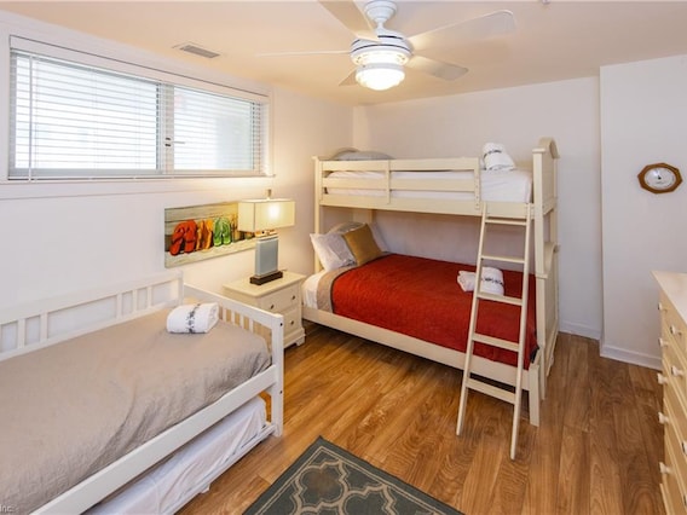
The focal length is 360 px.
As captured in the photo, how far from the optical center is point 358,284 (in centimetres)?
321

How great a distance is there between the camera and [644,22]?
6.77 feet

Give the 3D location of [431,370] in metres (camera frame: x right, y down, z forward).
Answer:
(0.73, 0.94, 2.97)

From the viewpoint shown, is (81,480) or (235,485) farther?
(235,485)

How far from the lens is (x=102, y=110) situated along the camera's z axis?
8.08 ft

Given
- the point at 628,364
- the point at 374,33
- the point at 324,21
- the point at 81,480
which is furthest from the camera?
the point at 628,364

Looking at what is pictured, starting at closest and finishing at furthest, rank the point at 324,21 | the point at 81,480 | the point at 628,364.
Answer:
the point at 81,480, the point at 324,21, the point at 628,364

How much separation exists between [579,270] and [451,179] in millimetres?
1769

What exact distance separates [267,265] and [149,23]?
6.05ft

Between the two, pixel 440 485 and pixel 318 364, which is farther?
pixel 318 364

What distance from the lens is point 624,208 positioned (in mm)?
2908

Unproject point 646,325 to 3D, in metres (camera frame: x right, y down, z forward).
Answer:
(2.52, 0.57, 2.91)

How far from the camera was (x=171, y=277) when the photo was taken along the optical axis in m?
2.76

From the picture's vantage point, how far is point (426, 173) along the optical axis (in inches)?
118

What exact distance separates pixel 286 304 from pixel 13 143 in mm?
2029

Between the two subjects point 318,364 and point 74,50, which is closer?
point 74,50

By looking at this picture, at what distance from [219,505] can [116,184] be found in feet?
6.71

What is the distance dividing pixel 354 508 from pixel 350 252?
7.84 ft

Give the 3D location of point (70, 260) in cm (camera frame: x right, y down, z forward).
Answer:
(-168, 2, 232)

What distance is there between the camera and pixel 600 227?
326 centimetres

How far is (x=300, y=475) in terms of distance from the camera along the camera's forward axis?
76.2 inches

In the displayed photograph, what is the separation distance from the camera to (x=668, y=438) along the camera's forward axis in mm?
1599

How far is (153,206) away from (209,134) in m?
0.82
